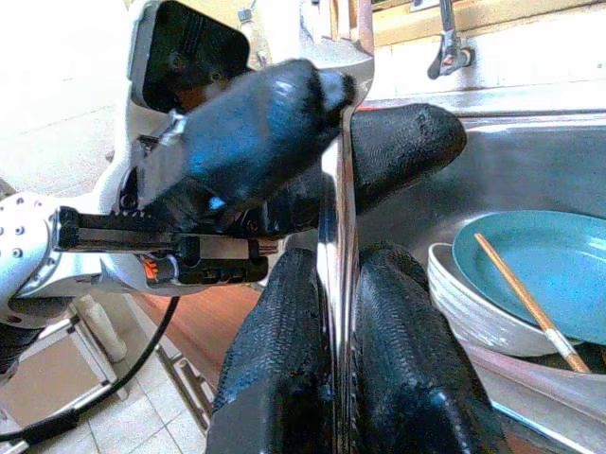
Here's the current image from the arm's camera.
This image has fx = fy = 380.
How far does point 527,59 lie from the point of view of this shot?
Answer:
roughly 52.2 cm
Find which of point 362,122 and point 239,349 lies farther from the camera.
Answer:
point 362,122
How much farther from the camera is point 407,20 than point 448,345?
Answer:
roughly 58.1 cm
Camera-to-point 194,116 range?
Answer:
roughly 8.6 cm
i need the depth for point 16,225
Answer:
roughly 19.2 cm
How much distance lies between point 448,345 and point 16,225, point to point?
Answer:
roughly 21.4 cm
